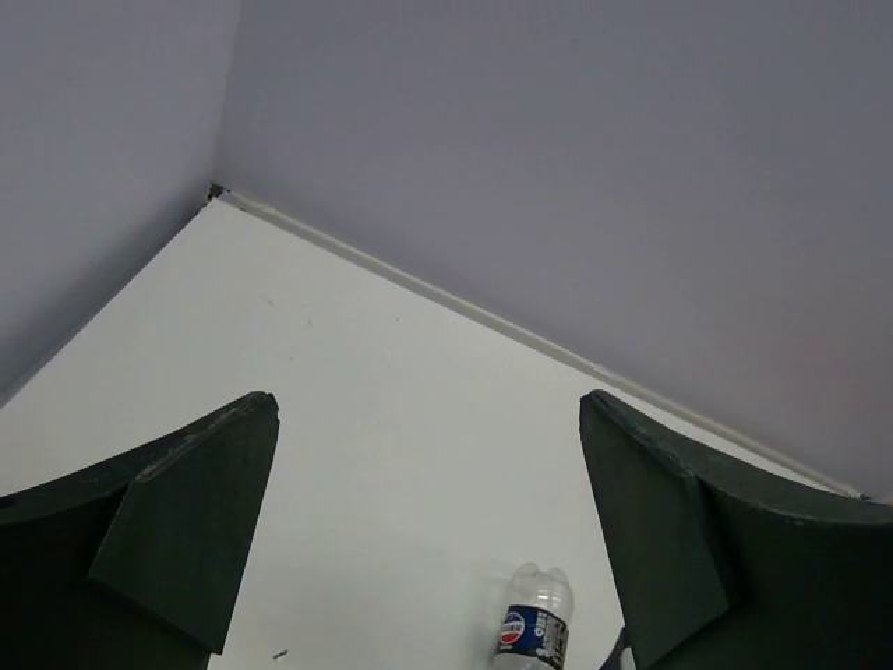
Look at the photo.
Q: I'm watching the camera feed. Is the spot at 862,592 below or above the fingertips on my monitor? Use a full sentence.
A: The spot at 862,592 appears below the fingertips in the photo.
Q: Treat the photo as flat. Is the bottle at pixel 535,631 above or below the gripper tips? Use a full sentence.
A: The bottle at pixel 535,631 appears below the gripper tips in the photo.
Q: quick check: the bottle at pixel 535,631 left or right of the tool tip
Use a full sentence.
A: To reach the bottle at pixel 535,631, the hand has to go right.
